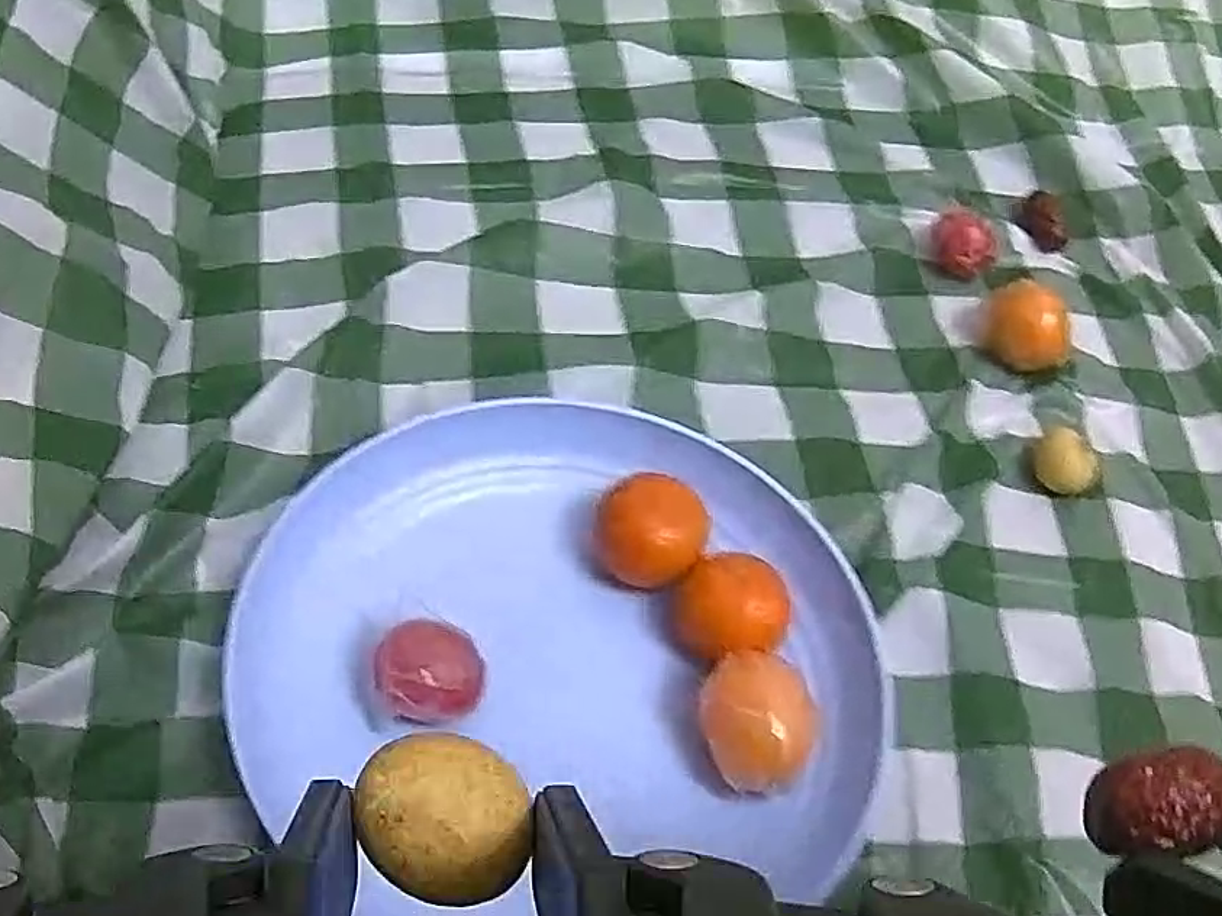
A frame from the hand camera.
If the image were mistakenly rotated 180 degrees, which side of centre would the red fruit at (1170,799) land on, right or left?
left
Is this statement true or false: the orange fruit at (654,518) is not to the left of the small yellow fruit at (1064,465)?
false
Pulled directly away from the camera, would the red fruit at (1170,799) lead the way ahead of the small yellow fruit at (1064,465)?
no
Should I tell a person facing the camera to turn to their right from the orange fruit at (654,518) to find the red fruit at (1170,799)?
no
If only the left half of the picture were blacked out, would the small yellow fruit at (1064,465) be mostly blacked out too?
no
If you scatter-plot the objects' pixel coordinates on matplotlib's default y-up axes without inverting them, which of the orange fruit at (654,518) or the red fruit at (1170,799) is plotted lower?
the orange fruit
